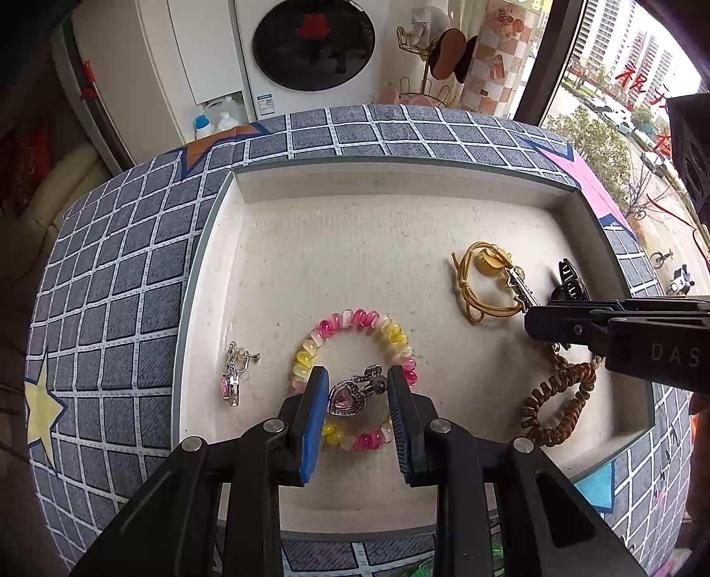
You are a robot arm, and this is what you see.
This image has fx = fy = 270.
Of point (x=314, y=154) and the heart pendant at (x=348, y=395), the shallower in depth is the heart pendant at (x=348, y=395).
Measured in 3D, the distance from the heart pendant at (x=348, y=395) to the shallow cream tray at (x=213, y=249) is 11.5 cm.
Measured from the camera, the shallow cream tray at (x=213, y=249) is 14.7 cm away.
